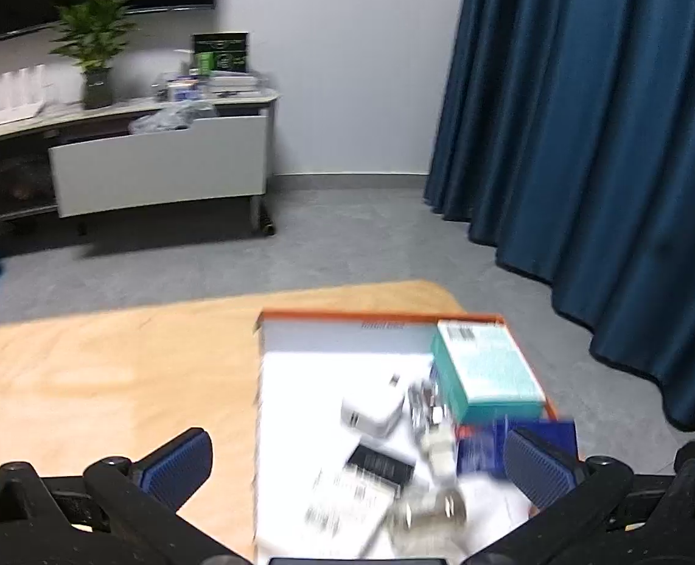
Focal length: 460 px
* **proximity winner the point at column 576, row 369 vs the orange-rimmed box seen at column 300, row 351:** orange-rimmed box seen at column 300, row 351
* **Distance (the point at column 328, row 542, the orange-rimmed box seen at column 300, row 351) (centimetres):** 19.7
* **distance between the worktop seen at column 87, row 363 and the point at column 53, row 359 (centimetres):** 4.0
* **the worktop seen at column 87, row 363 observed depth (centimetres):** 36.8
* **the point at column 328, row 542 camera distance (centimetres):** 23.0
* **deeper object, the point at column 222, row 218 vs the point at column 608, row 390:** point at column 222, row 218
